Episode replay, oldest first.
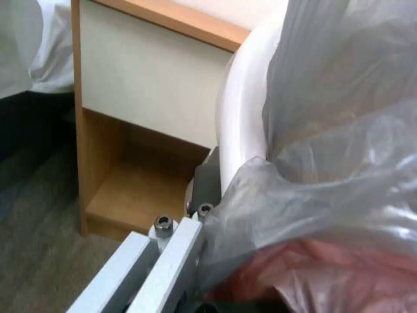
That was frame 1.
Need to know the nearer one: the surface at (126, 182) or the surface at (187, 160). It's the surface at (126, 182).
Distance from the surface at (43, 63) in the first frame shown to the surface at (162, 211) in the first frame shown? ~36.2cm
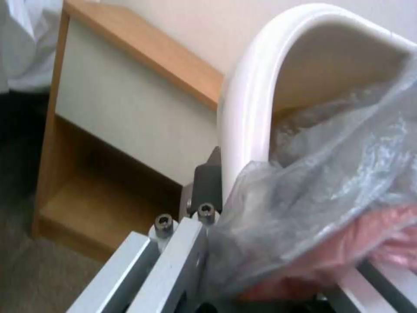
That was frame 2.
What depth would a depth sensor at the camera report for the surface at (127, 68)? 38.4cm or so.
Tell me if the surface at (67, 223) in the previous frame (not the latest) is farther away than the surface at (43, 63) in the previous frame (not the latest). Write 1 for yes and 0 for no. 1
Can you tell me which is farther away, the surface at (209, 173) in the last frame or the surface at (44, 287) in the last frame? The surface at (44, 287) in the last frame is farther.
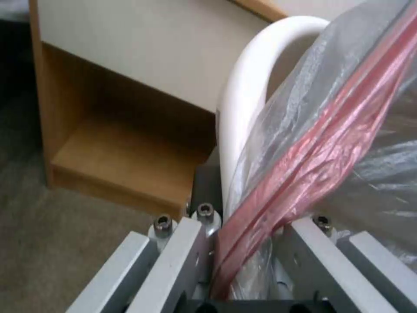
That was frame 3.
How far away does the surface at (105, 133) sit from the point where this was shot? About 59.5cm.
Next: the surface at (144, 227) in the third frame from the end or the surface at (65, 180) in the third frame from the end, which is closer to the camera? The surface at (144, 227) in the third frame from the end sits closer.
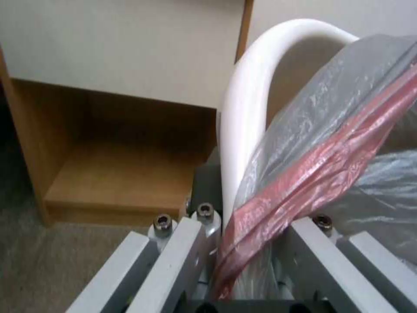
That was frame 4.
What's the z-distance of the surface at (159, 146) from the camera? The depth is 66.8cm.
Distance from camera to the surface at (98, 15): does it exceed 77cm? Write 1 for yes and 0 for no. 0
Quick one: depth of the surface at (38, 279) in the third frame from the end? About 47.3cm from the camera.
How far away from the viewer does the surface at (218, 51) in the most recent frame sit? 35.2cm or so.
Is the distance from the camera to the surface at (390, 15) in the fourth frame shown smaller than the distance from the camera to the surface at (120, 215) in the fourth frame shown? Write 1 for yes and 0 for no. 0
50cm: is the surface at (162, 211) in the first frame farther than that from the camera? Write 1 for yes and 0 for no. 1
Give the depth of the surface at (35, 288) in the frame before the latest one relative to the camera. 39.0cm, roughly.
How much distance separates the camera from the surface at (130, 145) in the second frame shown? It's 43.4cm away.
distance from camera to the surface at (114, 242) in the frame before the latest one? The camera is 48.7cm from the surface at (114, 242) in the frame before the latest one.
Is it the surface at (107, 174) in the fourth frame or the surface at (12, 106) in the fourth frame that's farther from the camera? The surface at (107, 174) in the fourth frame, it's more distant.
